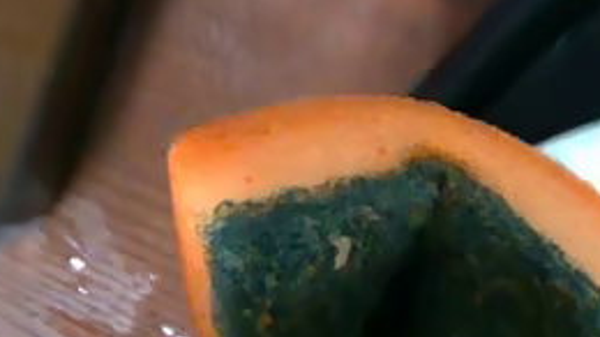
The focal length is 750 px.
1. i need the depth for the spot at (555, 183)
about 71 millimetres
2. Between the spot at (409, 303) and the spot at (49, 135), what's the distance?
about 155 millimetres
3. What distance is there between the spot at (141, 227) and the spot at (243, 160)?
about 135 millimetres
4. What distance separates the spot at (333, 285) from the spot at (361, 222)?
about 6 millimetres
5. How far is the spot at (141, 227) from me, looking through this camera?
about 203 millimetres
